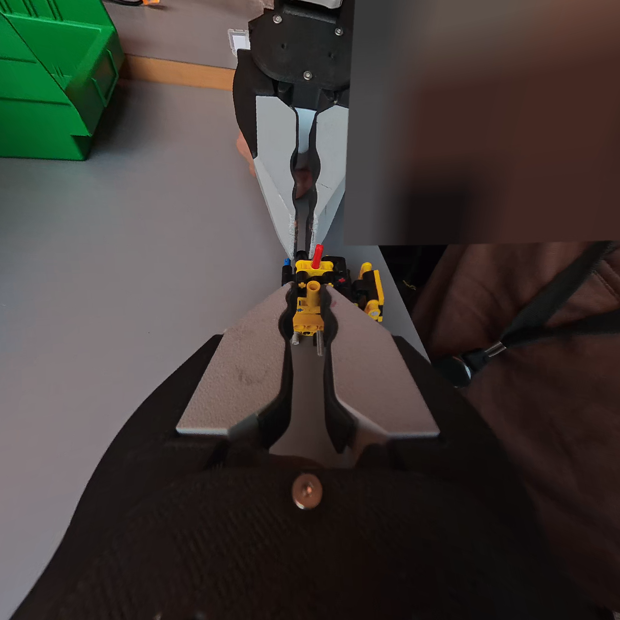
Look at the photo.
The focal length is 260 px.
> Depth reading at the red pin seen at (317, 255)?
a. 23.5 cm b. 14.9 cm
b
> Roughly how far is point (466, 370) from the red pin seen at (317, 255) in the actual scene?
a. 31.2 cm b. 17.0 cm
b
> How far off is point (12, 134) from whoever took this picture?
a. 11.5 cm b. 42.9 cm c. 22.2 cm d. 6.0 cm
c
> What's nearer the camera in this picture, point (111, 426) or point (466, 370)?
a. point (466, 370) b. point (111, 426)
b
> What's the depth to point (48, 16)?
a. 175.4 cm b. 53.1 cm c. 29.2 cm d. 96.5 cm
c
> Measure how far the green bin seen at (50, 84) and point (48, 16) are from each other.
a. 10.7 cm b. 20.7 cm c. 5.6 cm
b
